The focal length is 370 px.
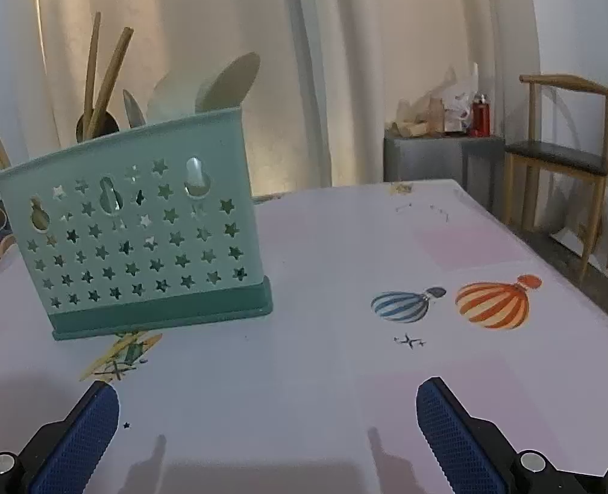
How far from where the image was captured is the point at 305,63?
141.3 cm

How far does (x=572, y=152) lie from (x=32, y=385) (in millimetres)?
1604

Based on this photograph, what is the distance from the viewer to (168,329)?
25.4cm

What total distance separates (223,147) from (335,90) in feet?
4.45

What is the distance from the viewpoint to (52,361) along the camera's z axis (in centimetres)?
22.2

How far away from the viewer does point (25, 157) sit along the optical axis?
1.03 metres

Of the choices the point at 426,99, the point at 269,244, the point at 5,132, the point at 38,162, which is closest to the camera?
the point at 38,162

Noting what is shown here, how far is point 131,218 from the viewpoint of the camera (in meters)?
0.22

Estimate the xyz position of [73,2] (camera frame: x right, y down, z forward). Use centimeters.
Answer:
(-91.5, -106.3, 107.8)

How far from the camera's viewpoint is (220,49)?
52.27 inches

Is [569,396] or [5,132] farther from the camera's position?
[5,132]

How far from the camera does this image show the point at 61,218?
0.21m

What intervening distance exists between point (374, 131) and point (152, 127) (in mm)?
1366

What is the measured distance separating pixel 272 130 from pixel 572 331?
4.648 feet

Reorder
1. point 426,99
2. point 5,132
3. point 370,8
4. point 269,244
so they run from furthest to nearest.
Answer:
point 426,99 > point 370,8 > point 5,132 > point 269,244

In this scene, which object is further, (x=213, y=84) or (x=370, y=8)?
(x=370, y=8)

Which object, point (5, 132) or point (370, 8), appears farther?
point (370, 8)

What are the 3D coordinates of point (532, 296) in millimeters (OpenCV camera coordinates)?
(182, 34, 252)

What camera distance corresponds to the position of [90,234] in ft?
0.73

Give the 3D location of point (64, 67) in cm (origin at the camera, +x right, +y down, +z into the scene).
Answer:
(-96.4, -78.2, 118.0)

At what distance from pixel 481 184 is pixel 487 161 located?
0.342ft

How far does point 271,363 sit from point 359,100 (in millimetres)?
1422

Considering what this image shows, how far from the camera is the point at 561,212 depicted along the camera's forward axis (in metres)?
1.45
